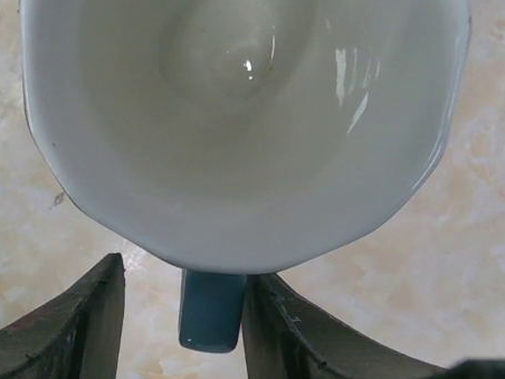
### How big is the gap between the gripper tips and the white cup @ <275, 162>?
5.8 cm

